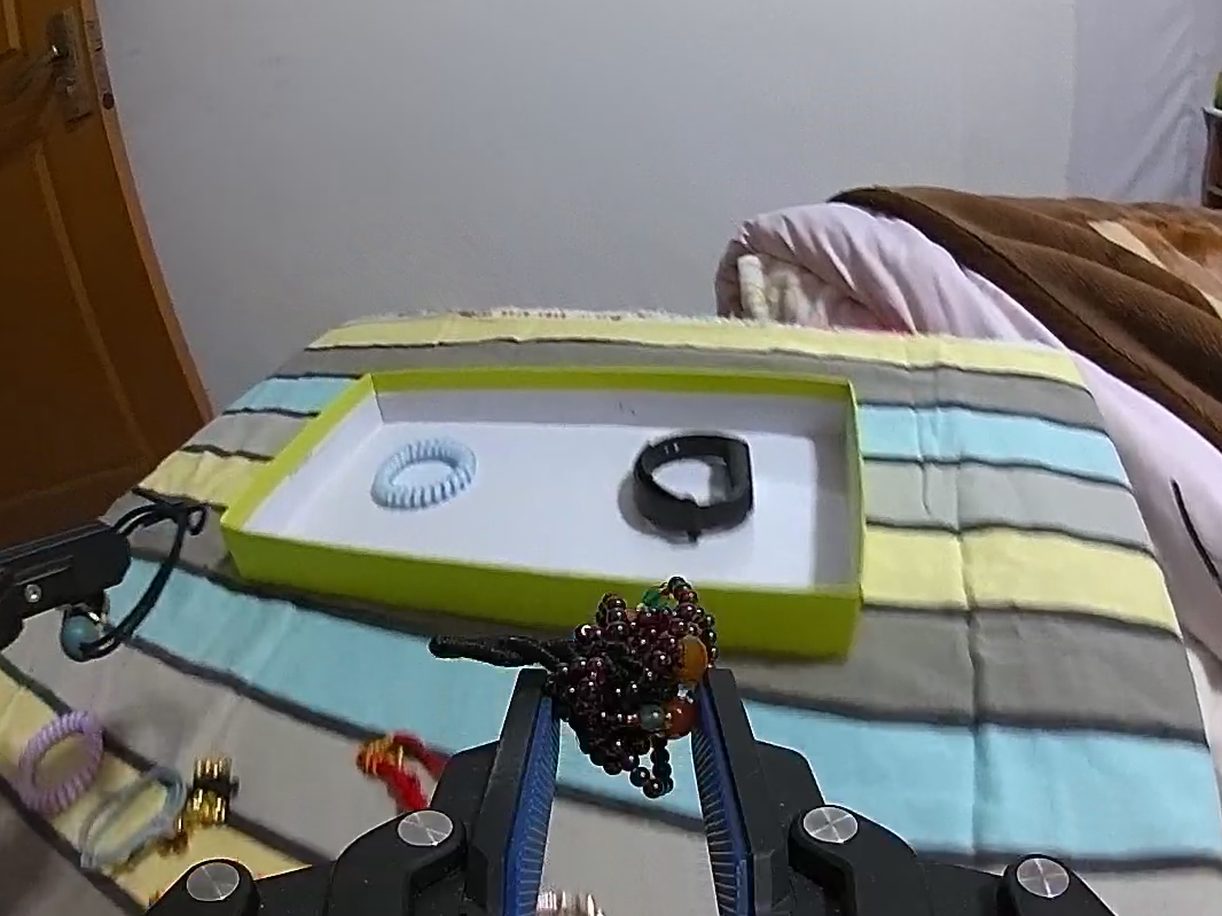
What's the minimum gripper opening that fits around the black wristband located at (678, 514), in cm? It measures about 5.1 centimetres.
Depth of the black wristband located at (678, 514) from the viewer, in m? About 0.297 metres from the camera.
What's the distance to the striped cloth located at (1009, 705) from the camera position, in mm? I'd estimate 211 millimetres.
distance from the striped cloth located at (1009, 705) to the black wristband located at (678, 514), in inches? 6.1 inches
